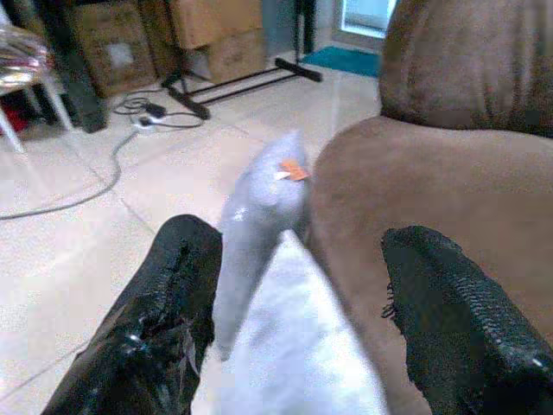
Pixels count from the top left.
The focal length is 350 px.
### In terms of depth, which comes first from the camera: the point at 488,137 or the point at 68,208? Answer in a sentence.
It looks like the point at 488,137 is nearer.

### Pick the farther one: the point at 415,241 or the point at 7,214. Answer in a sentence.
The point at 7,214 is the farther one.

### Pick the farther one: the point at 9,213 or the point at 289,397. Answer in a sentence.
The point at 9,213 lies farther out.

